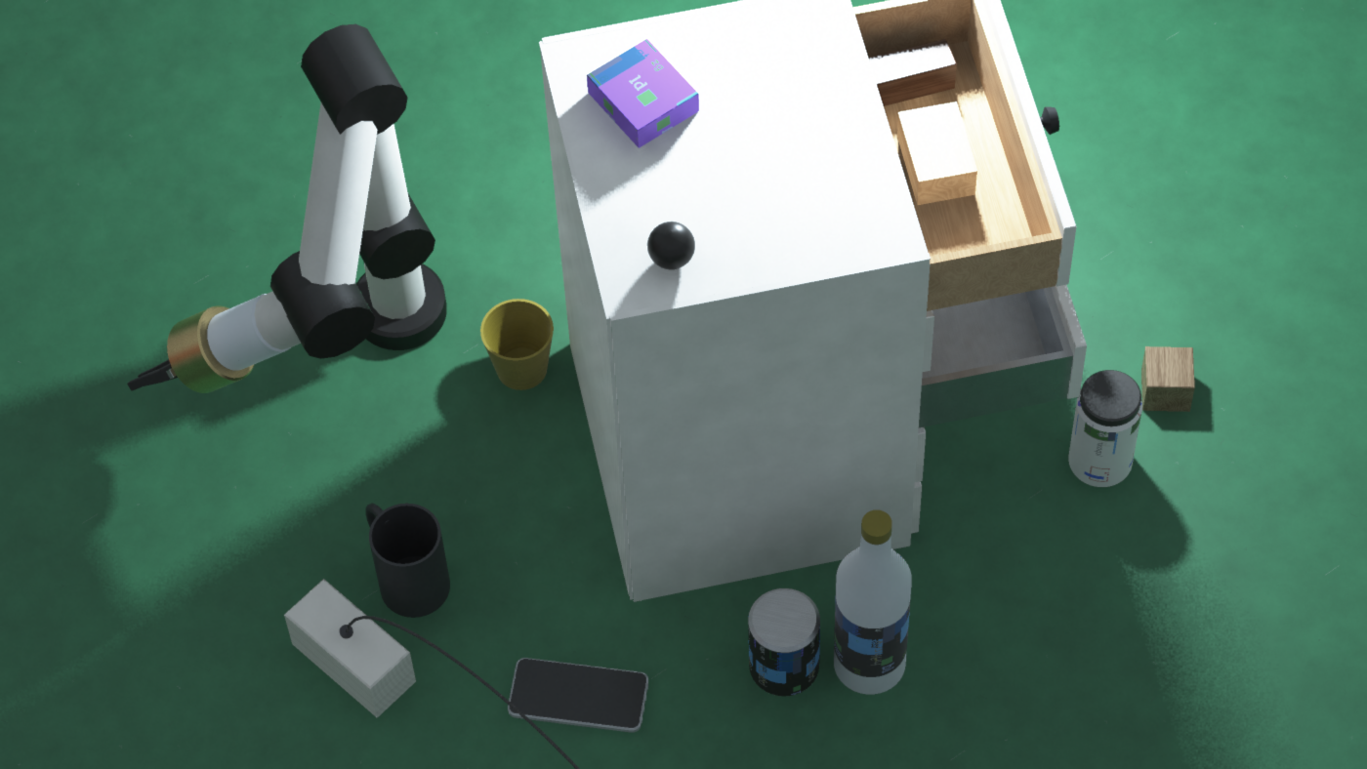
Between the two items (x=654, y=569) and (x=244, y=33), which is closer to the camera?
(x=654, y=569)

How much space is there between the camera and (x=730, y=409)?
323.3cm

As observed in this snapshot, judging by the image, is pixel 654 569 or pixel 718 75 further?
pixel 654 569

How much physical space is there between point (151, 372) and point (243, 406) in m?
0.154

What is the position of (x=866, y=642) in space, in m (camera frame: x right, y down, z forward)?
(0.186, 0.263, 3.363)

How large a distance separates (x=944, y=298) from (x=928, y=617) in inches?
18.72

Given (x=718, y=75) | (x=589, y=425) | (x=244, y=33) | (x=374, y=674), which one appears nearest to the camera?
(x=718, y=75)

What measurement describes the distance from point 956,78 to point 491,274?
67.9cm

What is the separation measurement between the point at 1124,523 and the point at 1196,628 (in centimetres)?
14.5

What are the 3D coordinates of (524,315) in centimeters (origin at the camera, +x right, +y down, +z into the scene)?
(-17.6, -7.6, 365.2)

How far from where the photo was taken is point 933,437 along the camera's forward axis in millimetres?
3625

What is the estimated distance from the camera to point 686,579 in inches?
138.19

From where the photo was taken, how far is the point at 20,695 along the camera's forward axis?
3487 mm

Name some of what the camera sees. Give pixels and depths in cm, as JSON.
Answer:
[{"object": "cup", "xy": [518, 342], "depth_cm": 368.6}, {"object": "jar", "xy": [1105, 428], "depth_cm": 348.0}]

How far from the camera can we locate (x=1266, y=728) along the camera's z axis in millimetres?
3432

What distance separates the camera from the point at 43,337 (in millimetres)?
3722

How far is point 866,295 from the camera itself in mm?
3110

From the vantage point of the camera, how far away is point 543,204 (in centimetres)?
380.0
